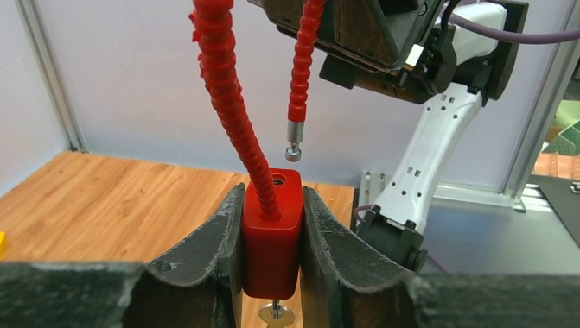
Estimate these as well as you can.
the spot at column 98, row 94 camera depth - 0.86 m
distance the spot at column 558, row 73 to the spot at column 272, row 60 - 0.49 m
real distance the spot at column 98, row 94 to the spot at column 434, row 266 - 0.79 m
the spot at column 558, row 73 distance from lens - 0.62 m
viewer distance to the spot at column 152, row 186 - 0.78 m
